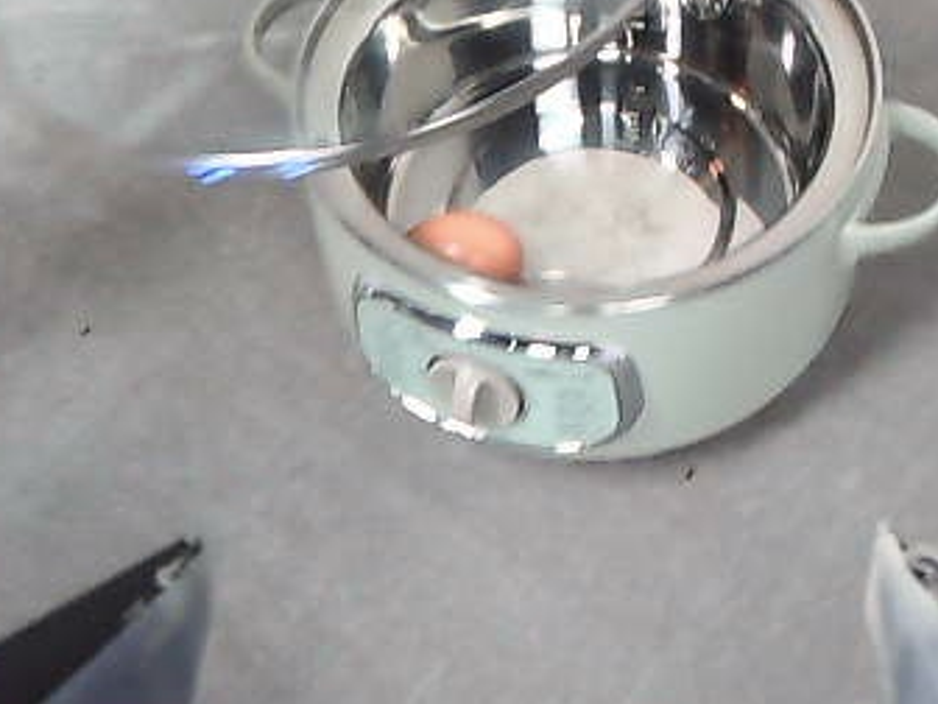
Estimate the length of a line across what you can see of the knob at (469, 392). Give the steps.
Actual size ≈ 3.9 cm
Edge pixels: (429, 372), (518, 417)
Size in pixels = √((518 − 429)² + (417 − 372)²) = 100 px
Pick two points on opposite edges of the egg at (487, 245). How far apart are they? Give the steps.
Actual size ≈ 4.7 cm
Edge pixels: (425, 221), (524, 260)
Size in pixels = √((524 − 425)² + (260 − 221)²) = 106 px
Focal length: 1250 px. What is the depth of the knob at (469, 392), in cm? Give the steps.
Distance = focal length × actual size / size in pixels = 1250 × 3.9 / 100 = 48.8 cm
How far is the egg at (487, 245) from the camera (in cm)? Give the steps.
Distance = focal length × actual size / size in pixels = 1250 × 4.7 / 106 = 55.4 cm
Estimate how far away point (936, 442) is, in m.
0.56
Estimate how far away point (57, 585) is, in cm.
54.3
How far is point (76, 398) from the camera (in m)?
0.59
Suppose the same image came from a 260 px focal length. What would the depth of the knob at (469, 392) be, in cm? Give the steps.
Distance = focal length × actual size / size in pixels = 260 × 3.9 / 100 = 10.1 cm
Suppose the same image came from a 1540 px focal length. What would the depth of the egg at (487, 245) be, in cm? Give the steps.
Distance = focal length × actual size / size in pixels = 1540 × 4.7 / 106 = 68.3 cm
